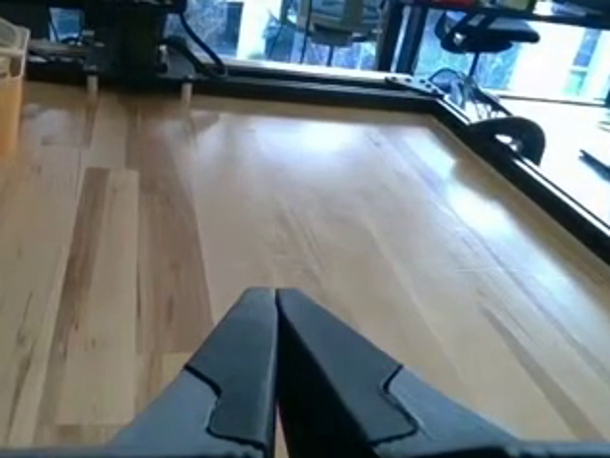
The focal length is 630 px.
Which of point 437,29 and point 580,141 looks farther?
point 580,141

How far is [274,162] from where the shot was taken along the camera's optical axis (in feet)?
1.927

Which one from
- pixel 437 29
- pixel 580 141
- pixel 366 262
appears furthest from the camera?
pixel 580 141

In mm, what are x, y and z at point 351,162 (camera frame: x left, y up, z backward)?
(-43, 66, -621)

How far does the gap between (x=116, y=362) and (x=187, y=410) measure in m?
0.269

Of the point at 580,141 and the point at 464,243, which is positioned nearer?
the point at 464,243

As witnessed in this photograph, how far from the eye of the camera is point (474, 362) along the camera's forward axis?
37.8 centimetres

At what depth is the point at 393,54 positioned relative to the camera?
2949 mm

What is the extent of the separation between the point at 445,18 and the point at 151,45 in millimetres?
2859

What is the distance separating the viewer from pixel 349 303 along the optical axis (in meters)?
0.405

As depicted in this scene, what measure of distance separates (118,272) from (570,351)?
283 millimetres

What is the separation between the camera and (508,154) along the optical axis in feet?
2.185

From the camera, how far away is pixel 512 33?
3223mm

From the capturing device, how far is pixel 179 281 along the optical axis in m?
0.389

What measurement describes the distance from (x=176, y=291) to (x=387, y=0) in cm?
244.3

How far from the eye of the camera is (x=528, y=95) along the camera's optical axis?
3893 mm

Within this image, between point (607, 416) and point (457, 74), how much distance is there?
3.395m

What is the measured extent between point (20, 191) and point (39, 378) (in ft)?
0.672

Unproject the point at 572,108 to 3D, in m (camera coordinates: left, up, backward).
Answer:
(-1.570, 0.721, -3.903)

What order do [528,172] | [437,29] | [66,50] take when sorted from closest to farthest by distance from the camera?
[528,172] < [66,50] < [437,29]

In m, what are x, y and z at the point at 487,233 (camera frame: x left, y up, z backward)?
(-0.147, -0.003, -0.534)

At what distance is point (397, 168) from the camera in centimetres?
62.6
